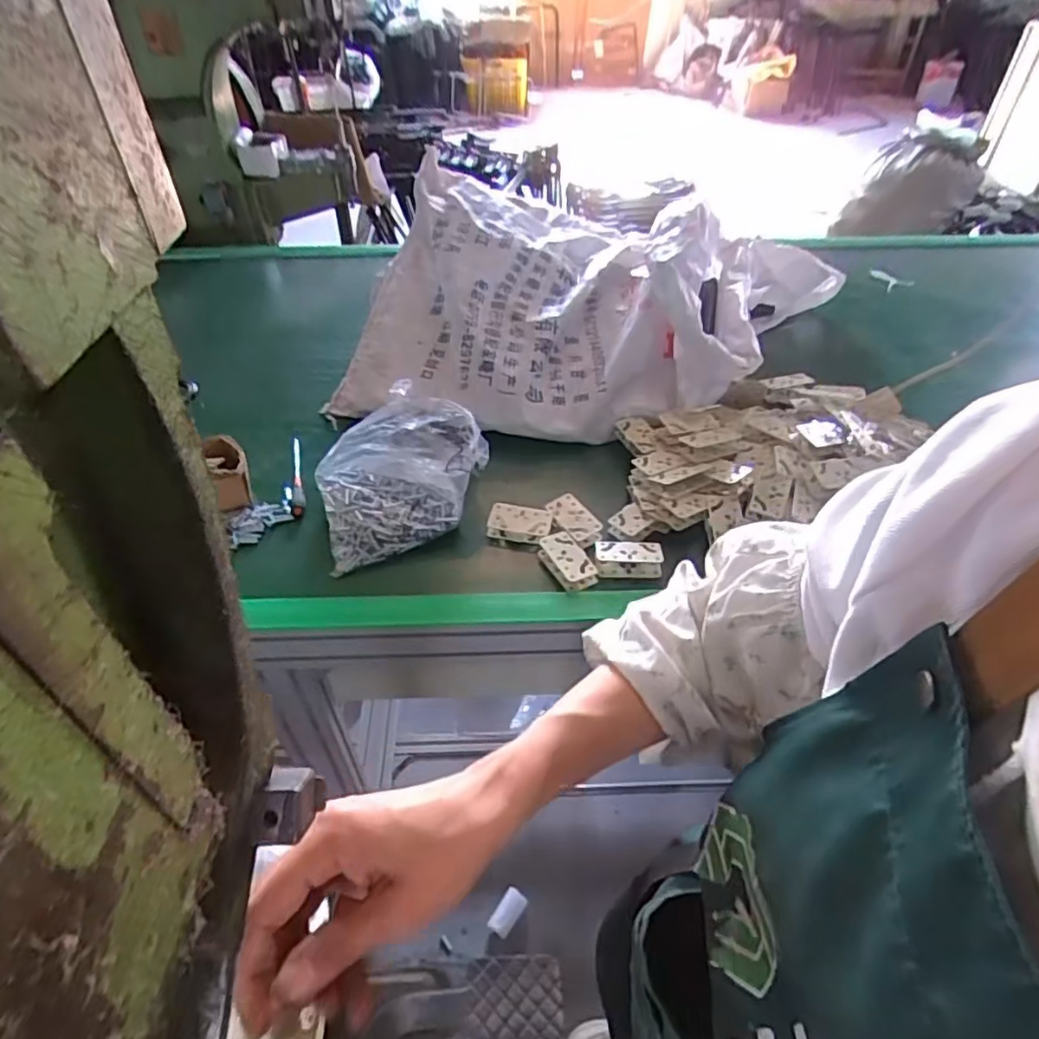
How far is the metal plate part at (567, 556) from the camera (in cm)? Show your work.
Endpoints: (546, 536), (590, 586)
Actual size ≈ 8.0 cm
Size in pixels = √((590 − 546)² + (586 − 536)²) = 67 px
Focal length ≈ 640 px
Depth = focal length × actual size / size in pixels = 640 × 8.0 / 67 = 76.4 cm
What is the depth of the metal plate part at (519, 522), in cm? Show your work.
Endpoints: (487, 519), (551, 528)
Actual size ≈ 8.2 cm
Size in pixels = √((551 − 487)² + (528 − 519)²) = 65 px
Depth = focal length × actual size / size in pixels = 640 × 8.2 / 65 = 80.7 cm
